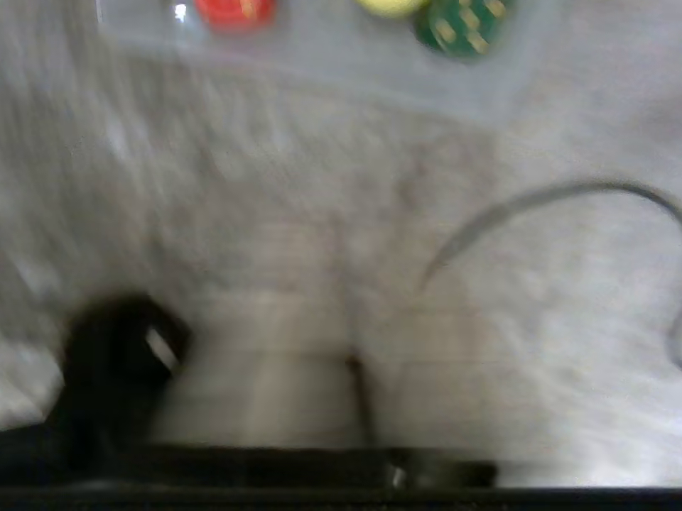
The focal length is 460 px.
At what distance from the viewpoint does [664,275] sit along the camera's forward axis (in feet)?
1.629

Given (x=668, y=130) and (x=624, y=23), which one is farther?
(x=668, y=130)

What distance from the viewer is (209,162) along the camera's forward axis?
1.356 feet

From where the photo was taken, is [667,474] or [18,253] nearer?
[18,253]

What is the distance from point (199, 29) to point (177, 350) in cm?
34.1

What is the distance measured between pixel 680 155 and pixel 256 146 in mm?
365

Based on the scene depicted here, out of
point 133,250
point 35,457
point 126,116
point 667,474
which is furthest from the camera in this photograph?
point 667,474

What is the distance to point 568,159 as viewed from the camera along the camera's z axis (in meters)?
0.415

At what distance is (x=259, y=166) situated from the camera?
41.6 centimetres

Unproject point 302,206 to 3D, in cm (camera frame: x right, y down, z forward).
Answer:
(-3.9, -4.8, 44.2)

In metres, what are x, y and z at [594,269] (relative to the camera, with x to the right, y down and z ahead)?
(0.257, 0.014, 0.490)

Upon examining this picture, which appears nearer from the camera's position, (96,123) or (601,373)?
(96,123)

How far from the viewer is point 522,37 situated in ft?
1.157

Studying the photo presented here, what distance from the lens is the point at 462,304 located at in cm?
52.1

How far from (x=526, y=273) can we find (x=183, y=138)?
367 millimetres

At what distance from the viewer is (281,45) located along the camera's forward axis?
1.155 ft

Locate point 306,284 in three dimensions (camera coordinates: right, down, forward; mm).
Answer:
(-40, 32, 503)

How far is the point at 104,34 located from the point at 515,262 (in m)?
0.430

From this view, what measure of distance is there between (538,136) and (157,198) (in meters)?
0.351

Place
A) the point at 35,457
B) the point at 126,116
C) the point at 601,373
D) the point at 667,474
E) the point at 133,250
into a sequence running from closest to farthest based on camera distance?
1. the point at 35,457
2. the point at 126,116
3. the point at 133,250
4. the point at 601,373
5. the point at 667,474

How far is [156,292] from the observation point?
20.10 inches

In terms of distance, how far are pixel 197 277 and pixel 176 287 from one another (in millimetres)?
31

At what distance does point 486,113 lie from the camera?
0.389 meters
